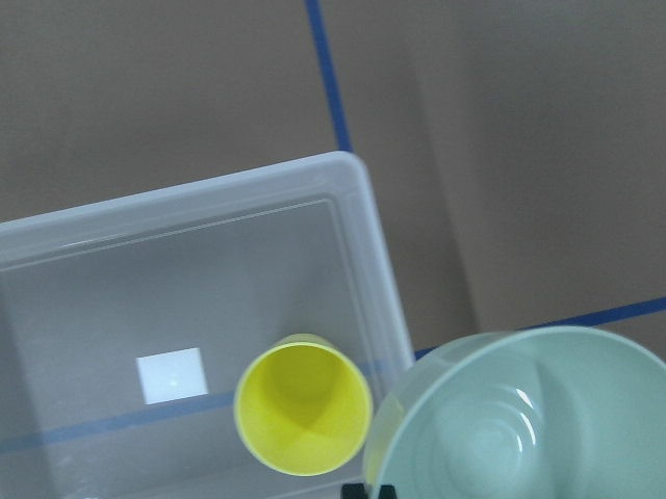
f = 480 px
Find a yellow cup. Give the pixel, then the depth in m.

(x=303, y=403), 0.35 metres

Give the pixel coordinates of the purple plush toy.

no purple plush toy visible

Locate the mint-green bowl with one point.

(x=520, y=421)

